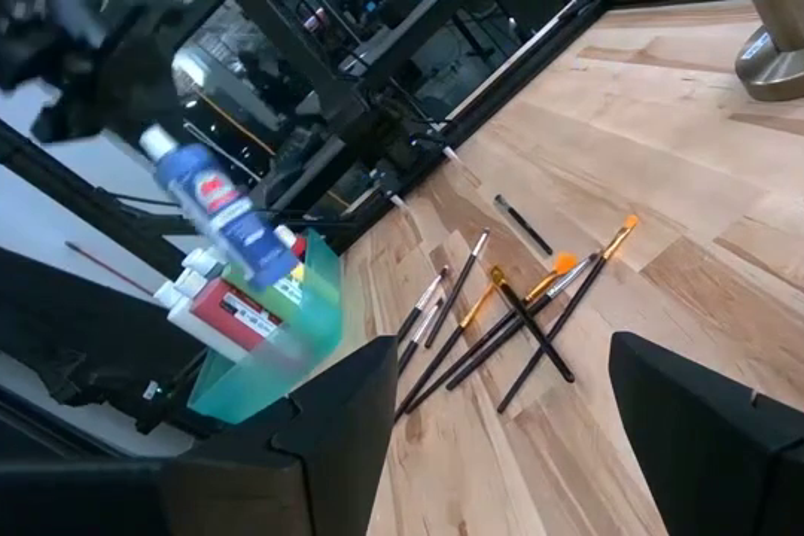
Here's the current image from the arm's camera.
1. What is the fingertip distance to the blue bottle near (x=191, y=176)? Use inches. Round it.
16 inches
